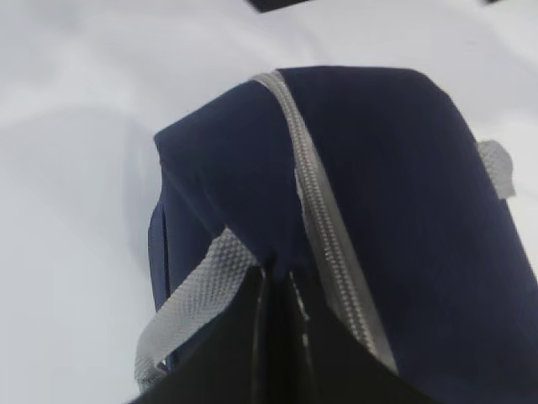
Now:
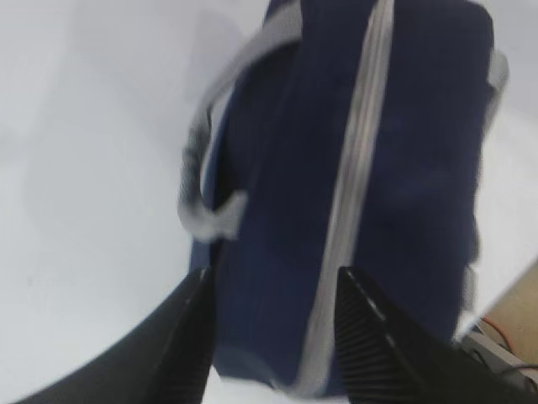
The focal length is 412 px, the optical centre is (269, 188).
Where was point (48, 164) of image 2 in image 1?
out of view
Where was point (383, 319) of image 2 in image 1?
on the gripper
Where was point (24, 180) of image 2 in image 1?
out of view
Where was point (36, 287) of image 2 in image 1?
out of view
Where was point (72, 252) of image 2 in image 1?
out of view
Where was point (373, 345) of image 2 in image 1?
on the gripper
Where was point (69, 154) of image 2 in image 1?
out of view
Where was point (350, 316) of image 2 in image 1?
on the gripper
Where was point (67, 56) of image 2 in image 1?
out of view
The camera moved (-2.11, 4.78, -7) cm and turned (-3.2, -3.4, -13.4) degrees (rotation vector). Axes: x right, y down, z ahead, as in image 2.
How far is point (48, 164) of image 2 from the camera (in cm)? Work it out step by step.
Match in image 1: out of view, so can't triangulate
Estimated depth ≈ 37.2 cm
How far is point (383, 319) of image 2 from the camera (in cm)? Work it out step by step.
Match in image 1: it moves with the camera, so can't triangulate
Estimated depth ≈ 8.7 cm
